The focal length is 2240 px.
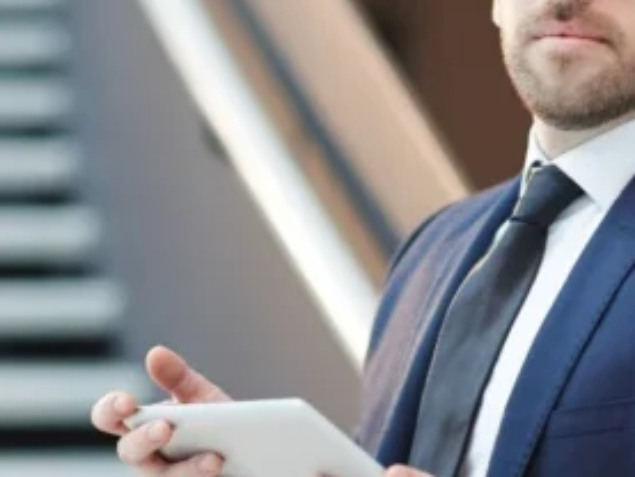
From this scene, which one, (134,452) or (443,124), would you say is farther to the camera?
(443,124)

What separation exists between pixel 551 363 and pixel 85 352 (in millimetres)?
3073

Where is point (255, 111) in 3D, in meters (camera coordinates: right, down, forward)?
(-0.09, -0.18, 3.13)

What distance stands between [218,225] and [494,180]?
34.1ft

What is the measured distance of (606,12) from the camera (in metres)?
1.40

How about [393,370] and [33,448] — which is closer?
[393,370]

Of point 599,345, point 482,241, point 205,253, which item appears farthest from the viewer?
point 205,253

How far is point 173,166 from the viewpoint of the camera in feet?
13.0

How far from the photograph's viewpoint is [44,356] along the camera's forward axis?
4.44m

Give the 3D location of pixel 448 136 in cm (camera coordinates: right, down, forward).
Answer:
(82, -64, 1412)

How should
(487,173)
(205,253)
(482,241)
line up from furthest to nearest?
(487,173) > (205,253) > (482,241)

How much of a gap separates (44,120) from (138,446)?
3.63 m

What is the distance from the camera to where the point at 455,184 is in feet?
9.20

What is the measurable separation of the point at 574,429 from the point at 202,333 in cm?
232

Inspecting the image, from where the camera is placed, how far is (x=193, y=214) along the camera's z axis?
377 centimetres

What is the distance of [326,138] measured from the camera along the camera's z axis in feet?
10.2

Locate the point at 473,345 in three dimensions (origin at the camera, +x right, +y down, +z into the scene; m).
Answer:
(0.10, 0.07, 1.48)

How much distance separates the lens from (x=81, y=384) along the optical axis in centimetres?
414

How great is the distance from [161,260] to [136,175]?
0.33 metres

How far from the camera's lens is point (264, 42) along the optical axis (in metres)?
3.58

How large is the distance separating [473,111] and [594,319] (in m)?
12.7

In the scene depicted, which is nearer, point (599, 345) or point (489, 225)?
point (599, 345)

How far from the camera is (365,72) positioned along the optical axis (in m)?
3.21
